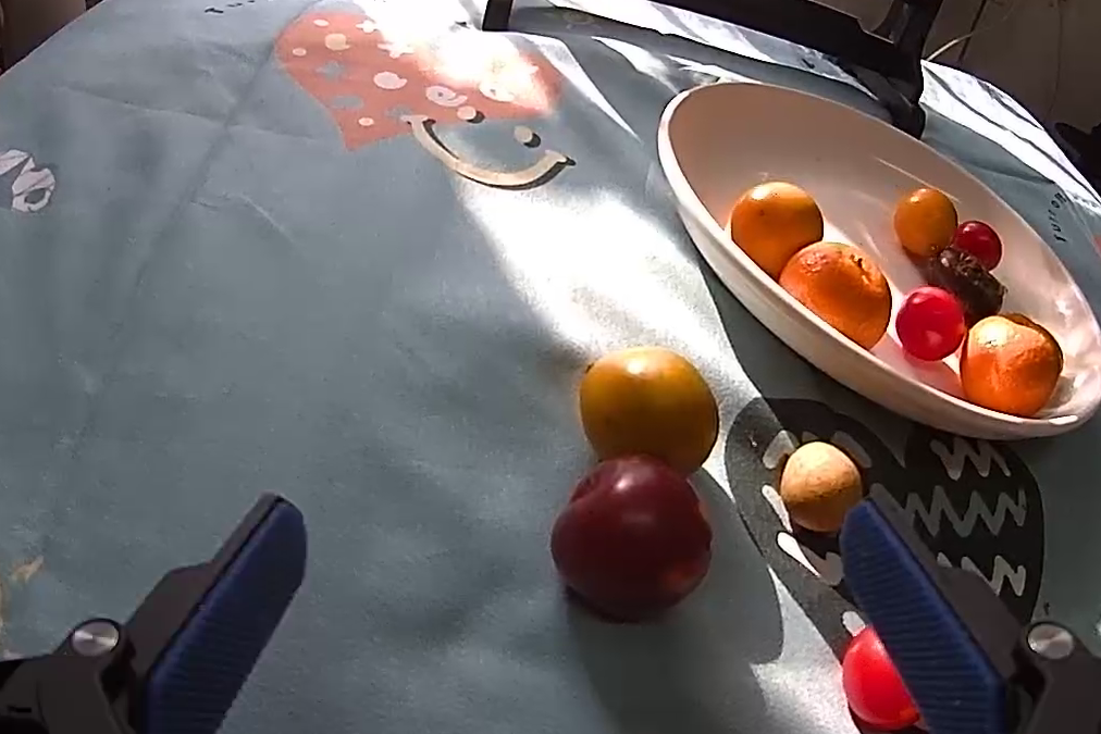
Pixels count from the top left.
Question: If the robot picked up the white plate at 731,137 and set it down at the smooth orange fruit at 646,397, would the object move farther from the camera or closer to the camera? Format: JSON
Answer: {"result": "closer"}

Question: Using the white plate at 731,137 as the anchor, say whether the small red tomato at 930,319 is right or left of it in the image. Format: JSON
Answer: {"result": "right"}

Question: Relative to the white plate at 731,137, how far left/right, up/down and forward/back is the red fruit at 634,530, using the camera's directions? Measure in millimetres. Count left and up and forward as positive. Format: JSON
Answer: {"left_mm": 71, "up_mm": -141, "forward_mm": -196}

Question: Quick one: the red fruit at 634,530 narrower than 18 mm? Format: JSON
Answer: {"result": false}

